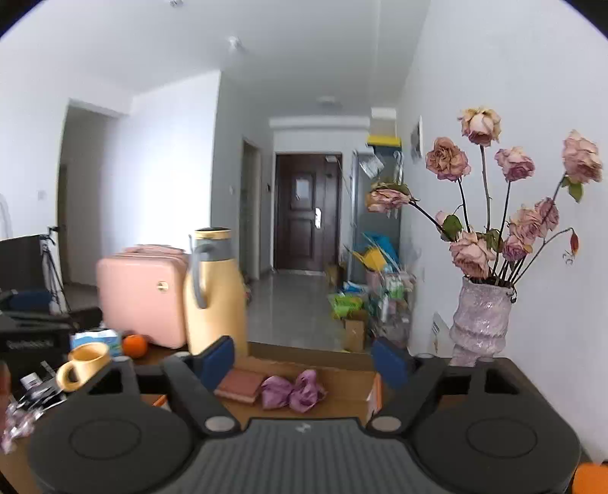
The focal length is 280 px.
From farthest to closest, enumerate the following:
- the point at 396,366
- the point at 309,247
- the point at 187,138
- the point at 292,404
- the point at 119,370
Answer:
the point at 309,247 > the point at 187,138 > the point at 292,404 > the point at 396,366 > the point at 119,370

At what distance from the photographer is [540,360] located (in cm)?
49.3

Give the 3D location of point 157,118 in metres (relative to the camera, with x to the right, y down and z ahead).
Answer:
(-1.769, -1.869, 2.665)

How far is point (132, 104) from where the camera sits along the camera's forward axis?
268.2 cm

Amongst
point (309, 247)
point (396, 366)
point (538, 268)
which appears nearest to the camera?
point (396, 366)

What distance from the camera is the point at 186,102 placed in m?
2.575

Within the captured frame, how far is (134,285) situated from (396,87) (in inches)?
127.94

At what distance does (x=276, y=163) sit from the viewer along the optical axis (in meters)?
4.710

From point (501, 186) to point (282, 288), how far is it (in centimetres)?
355.0

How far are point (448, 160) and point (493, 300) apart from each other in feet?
0.936

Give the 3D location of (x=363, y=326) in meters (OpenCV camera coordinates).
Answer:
(0.466, 0.409, 2.208)

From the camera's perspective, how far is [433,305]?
1.572 metres

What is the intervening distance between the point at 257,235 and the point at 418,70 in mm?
3214

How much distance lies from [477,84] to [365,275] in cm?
245.1

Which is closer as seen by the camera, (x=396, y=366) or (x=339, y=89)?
(x=396, y=366)

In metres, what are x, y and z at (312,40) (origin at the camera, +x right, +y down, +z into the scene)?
(0.063, -2.097, 1.881)

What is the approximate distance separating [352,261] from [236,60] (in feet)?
8.464

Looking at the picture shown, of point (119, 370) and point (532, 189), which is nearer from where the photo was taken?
point (119, 370)

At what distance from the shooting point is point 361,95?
3.064m

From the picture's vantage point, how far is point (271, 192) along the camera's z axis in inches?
186.31

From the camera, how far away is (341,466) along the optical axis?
4.3 cm

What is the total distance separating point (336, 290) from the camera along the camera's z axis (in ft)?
13.144

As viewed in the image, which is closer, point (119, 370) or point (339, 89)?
point (119, 370)
